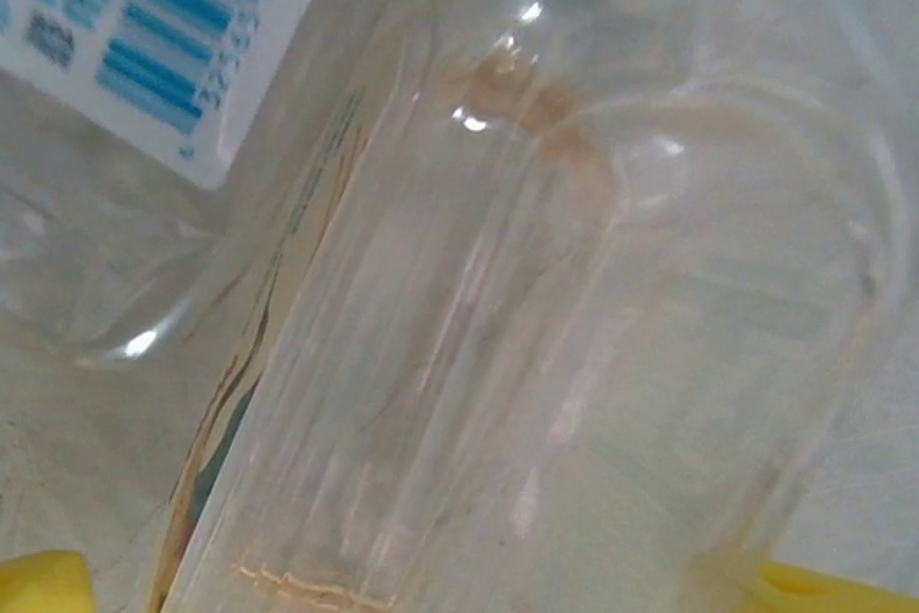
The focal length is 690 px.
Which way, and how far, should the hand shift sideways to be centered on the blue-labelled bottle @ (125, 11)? 0.019 m to the left
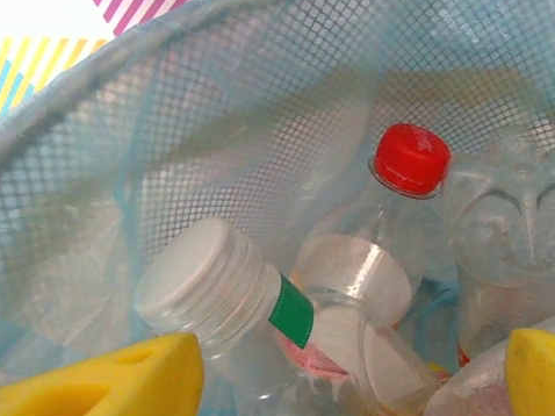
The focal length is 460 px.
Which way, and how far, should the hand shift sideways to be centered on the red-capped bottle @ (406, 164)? 0.023 m to the right
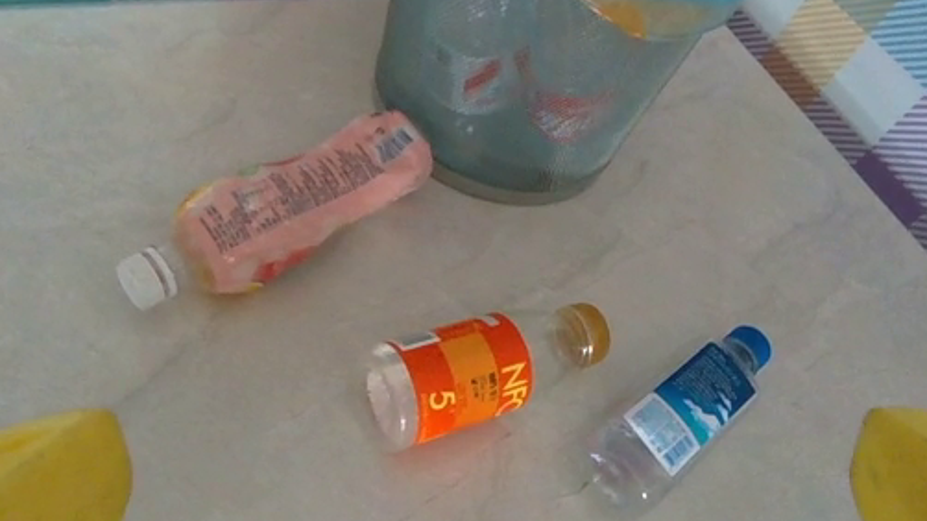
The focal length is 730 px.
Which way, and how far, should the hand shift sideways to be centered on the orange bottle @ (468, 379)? 0.009 m to the left
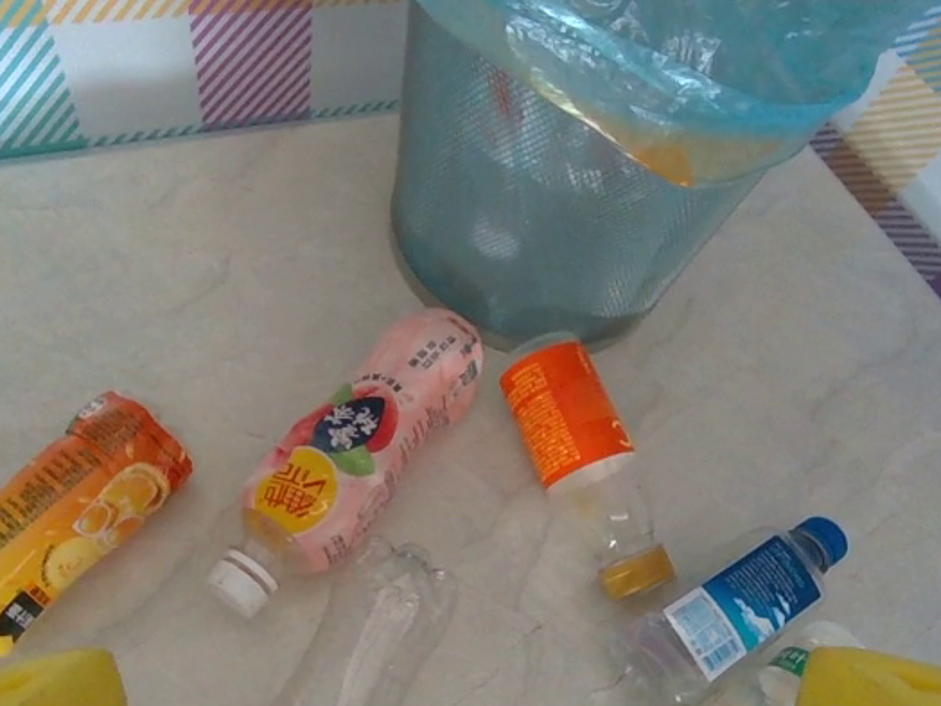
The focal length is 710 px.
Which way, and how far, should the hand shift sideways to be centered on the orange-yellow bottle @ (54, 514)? 0.185 m to the left
